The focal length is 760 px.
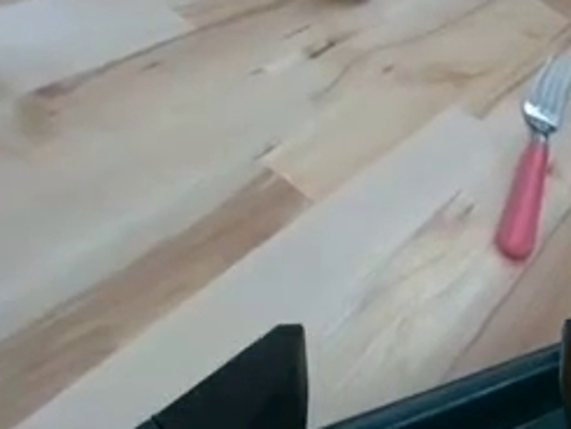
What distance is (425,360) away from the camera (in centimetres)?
33.2

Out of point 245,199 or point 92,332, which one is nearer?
point 92,332

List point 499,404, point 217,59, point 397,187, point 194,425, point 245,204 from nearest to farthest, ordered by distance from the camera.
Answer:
point 194,425 → point 499,404 → point 245,204 → point 397,187 → point 217,59

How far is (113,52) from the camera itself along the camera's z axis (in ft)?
1.38

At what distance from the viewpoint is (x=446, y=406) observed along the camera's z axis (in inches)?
11.22

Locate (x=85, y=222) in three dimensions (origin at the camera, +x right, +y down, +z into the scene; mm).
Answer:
(-85, 4, 336)

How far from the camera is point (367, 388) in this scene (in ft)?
1.03

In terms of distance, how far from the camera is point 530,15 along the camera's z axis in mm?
607

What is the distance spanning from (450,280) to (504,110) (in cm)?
17.0

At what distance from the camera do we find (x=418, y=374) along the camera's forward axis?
0.33m

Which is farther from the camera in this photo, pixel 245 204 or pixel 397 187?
pixel 397 187

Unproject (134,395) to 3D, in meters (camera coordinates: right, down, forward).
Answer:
(-0.056, 0.068, 0.288)

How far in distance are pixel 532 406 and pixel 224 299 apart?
0.14m

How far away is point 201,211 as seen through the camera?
35.9cm

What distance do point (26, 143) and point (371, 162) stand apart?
0.17m

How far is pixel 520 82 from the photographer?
1.718ft

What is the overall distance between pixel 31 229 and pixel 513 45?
1.275 ft

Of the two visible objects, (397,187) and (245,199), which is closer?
(245,199)

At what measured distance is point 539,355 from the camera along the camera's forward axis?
1.033 feet

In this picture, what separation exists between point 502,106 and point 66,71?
272 millimetres

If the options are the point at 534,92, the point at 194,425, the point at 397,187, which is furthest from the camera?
the point at 534,92

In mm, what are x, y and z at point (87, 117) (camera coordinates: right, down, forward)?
(-95, -47, 380)

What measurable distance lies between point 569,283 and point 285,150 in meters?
0.17
